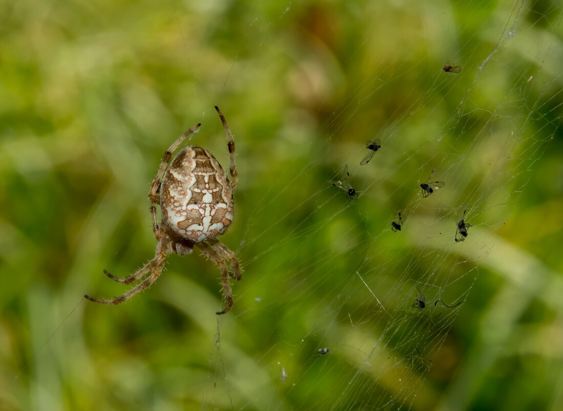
In this image, the depth of the small fly near x=461, y=226 is roughly 6.8 cm.
Seen from the camera, the spider near x=189, y=214 lies at a depth of 7.0 cm.
